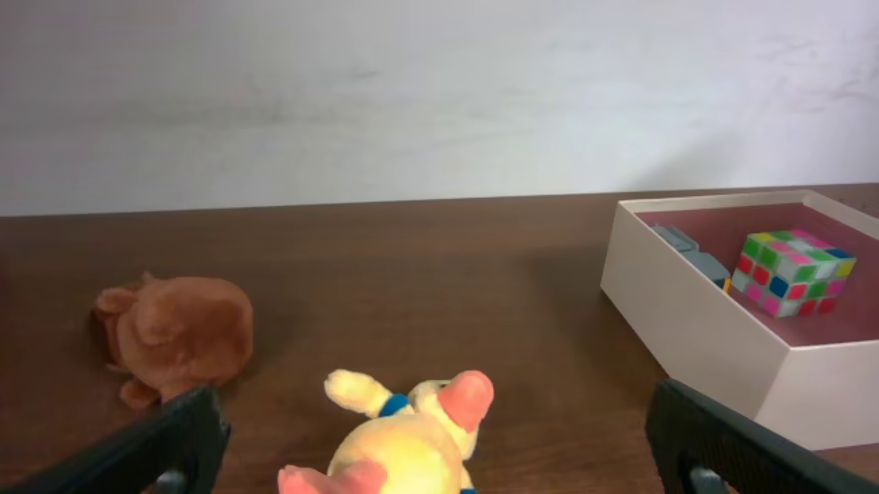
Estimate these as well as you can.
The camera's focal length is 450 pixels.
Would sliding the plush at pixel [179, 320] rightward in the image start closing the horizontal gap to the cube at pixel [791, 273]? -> yes
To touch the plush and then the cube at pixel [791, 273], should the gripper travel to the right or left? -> right
